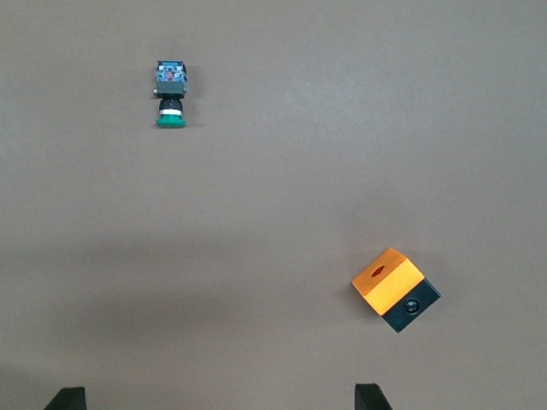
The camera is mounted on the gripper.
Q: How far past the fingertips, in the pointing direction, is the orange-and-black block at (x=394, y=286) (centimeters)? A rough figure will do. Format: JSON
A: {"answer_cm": 38}
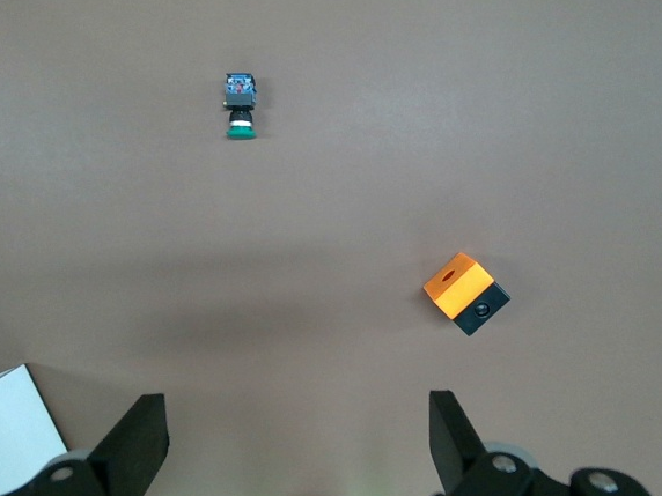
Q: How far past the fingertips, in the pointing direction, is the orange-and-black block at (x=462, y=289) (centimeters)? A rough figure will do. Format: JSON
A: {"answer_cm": 38}
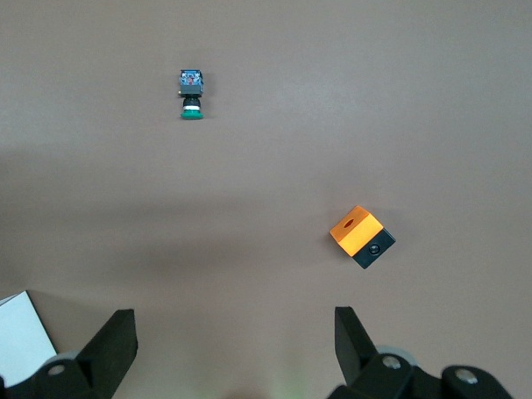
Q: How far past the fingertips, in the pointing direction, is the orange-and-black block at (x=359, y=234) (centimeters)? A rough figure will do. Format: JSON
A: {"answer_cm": 38}
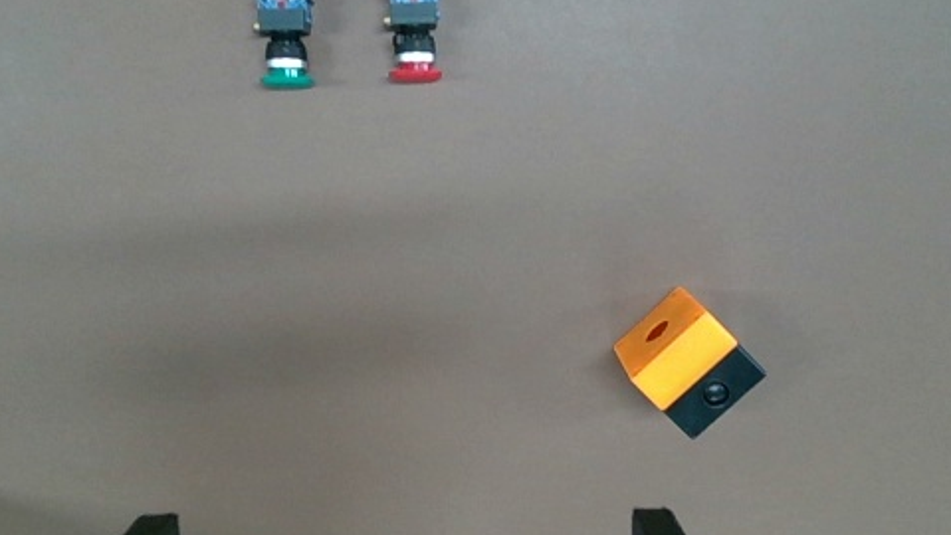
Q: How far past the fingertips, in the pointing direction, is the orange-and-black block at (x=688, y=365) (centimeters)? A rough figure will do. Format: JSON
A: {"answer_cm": 36}
